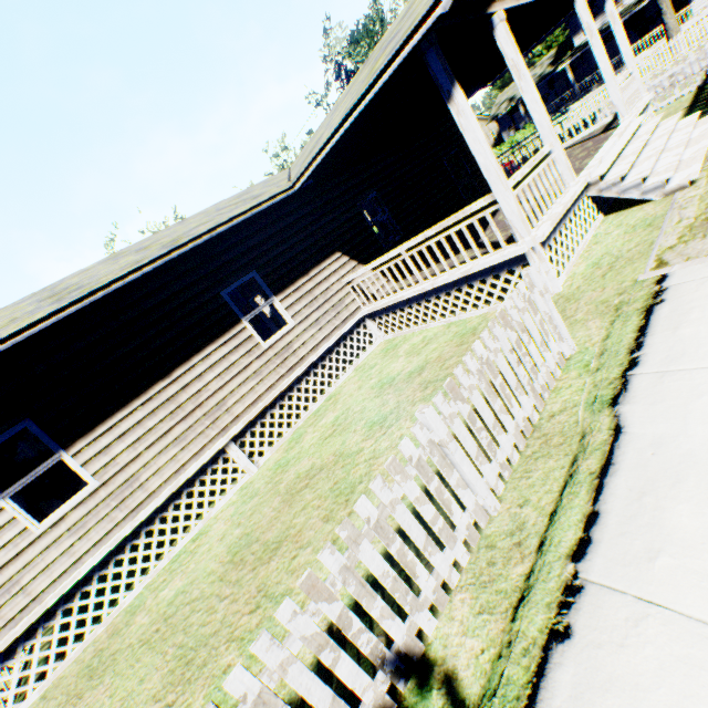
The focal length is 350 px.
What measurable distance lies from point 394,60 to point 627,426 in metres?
5.46

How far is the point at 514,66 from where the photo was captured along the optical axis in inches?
260

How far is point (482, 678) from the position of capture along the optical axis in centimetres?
238

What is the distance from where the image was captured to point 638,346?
12.7 feet

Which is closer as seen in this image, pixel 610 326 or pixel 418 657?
pixel 418 657

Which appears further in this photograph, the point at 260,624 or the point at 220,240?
the point at 220,240

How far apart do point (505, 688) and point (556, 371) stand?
3211 millimetres

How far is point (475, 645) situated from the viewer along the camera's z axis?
256 centimetres

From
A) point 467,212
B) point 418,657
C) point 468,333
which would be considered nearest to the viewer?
point 418,657

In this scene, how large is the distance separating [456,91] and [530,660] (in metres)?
6.60

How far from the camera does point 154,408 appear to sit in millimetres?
6902

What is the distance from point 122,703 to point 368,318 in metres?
8.50

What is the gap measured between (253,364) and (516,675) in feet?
22.9

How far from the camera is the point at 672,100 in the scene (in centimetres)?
1259

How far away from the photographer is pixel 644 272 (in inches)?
202

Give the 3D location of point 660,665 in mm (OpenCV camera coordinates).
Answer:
(1634, 1657, 1884)

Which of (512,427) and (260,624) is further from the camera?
(260,624)

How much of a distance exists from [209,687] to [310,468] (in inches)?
124

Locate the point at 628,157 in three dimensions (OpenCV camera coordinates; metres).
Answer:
(5.93, -4.23, 7.63)

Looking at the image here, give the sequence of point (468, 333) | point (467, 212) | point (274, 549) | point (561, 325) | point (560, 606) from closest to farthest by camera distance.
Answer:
1. point (560, 606)
2. point (561, 325)
3. point (274, 549)
4. point (467, 212)
5. point (468, 333)

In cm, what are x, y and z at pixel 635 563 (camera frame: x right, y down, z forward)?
(184, 137, 231)

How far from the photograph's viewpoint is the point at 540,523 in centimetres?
301

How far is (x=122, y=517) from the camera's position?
21.0 ft
